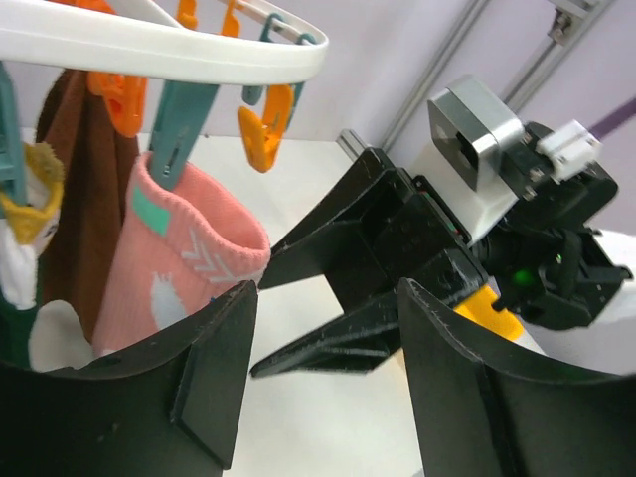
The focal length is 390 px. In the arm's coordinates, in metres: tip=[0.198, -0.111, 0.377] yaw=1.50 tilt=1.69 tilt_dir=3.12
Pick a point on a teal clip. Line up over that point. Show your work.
Teal clip: at (180, 118)
Going straight down, the gripper lands at: (274, 365)
Error right in the picture ≈ -0.073 m
Error up in the picture ≈ 0.051 m
Picture right, in the arm's axes = (cos(yaw), sin(yaw)) = (cos(1.50), sin(1.50)) = (0.071, 0.997)
Picture up, in the arm's axes = (-sin(yaw), cos(yaw)) = (-0.997, 0.071)
Move = error right × picture right + error up × picture up = -0.073 × (0.071, 0.997) + 0.051 × (-0.997, 0.071) = (-0.056, -0.069) m
New position = tip + move = (0.198, -0.111) + (-0.056, -0.069) = (0.142, -0.180) m
Length of the move = √((-0.056)² + (-0.069)²) = 0.089 m
Lined up already (within 0.02 m)? 0.089 ≥ 0.02, so no
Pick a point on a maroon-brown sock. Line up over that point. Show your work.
Maroon-brown sock: at (84, 204)
Going straight down, the gripper lands at: (274, 365)
Error right in the picture ≈ -0.148 m
Error up in the picture ≈ 0.145 m
Picture right, in the arm's axes = (cos(yaw), sin(yaw)) = (cos(1.50), sin(1.50)) = (0.071, 0.997)
Picture up, in the arm's axes = (-sin(yaw), cos(yaw)) = (-0.997, 0.071)
Move = error right × picture right + error up × picture up = -0.148 × (0.071, 0.997) + 0.145 × (-0.997, 0.071) = (-0.155, -0.137) m
New position = tip + move = (0.198, -0.111) + (-0.155, -0.137) = (0.043, -0.248) m
Length of the move = √((-0.155)² + (-0.137)²) = 0.207 m
Lined up already (within 0.02 m)? 0.207 ≥ 0.02, so no
